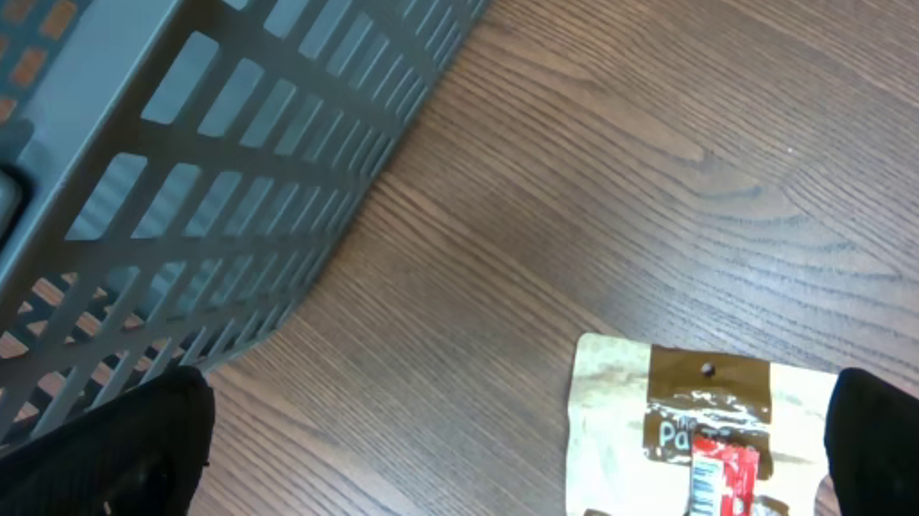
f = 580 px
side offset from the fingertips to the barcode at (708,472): right 4 in
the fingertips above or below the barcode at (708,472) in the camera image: above
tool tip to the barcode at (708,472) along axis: 6 in
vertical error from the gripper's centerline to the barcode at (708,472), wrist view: down 8 in
